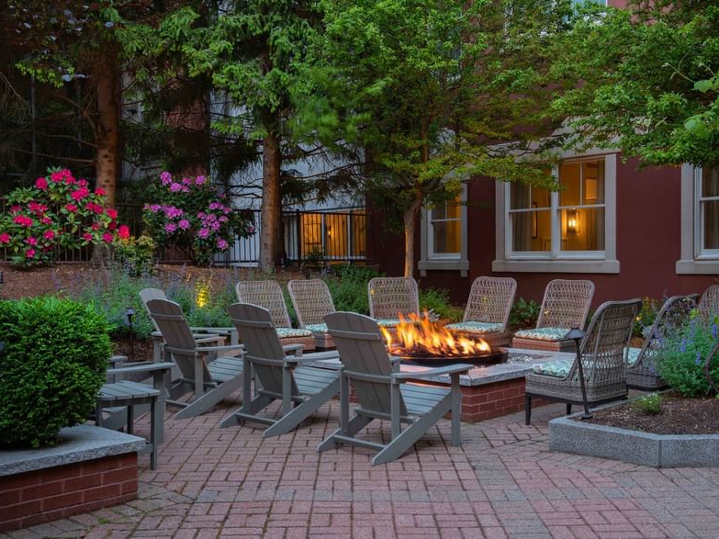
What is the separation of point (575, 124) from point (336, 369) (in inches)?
171

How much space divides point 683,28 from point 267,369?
5.21m

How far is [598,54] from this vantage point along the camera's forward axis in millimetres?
8862

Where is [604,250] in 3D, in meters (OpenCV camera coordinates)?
(3.95, -0.31, 12.58)

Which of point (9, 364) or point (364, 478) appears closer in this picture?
point (9, 364)

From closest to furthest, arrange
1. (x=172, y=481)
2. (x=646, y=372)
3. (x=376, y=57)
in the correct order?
(x=172, y=481), (x=646, y=372), (x=376, y=57)

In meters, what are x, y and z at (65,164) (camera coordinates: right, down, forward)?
(-5.91, -2.11, 15.63)

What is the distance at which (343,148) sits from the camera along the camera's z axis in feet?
42.1

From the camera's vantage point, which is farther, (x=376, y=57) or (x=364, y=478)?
(x=376, y=57)

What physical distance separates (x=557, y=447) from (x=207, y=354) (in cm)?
431

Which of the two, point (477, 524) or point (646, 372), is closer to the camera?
point (477, 524)

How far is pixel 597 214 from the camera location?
502 inches

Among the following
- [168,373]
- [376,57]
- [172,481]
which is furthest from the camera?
[376,57]

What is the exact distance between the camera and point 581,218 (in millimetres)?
12985

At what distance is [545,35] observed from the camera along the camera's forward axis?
433 inches

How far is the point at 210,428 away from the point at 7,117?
33.1 feet

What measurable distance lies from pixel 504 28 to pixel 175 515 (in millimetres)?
8637

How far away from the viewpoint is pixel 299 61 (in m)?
11.6

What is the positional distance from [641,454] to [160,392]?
332 centimetres

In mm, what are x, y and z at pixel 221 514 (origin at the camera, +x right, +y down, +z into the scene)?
(-768, 1366, 4335)

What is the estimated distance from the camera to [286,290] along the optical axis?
41.9ft

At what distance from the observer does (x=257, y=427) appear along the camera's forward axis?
6729 mm

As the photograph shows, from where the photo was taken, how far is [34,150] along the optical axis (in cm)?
1497
